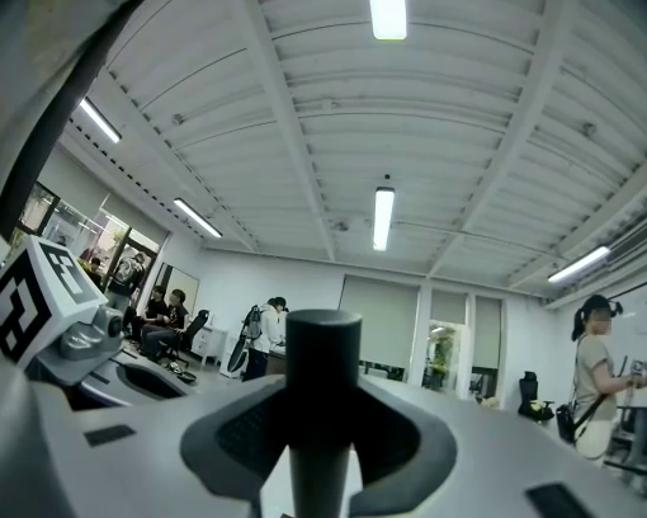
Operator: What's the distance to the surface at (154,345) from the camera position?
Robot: 6.9 feet
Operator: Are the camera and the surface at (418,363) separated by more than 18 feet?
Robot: No
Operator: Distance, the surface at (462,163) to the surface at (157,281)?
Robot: 18.5 feet
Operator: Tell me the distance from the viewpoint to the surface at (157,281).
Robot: 11.6 feet
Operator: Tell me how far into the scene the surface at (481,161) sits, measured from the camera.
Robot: 4.8 feet
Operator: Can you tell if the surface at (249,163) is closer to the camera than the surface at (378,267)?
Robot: Yes
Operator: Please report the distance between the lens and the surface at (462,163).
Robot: 5.1 feet
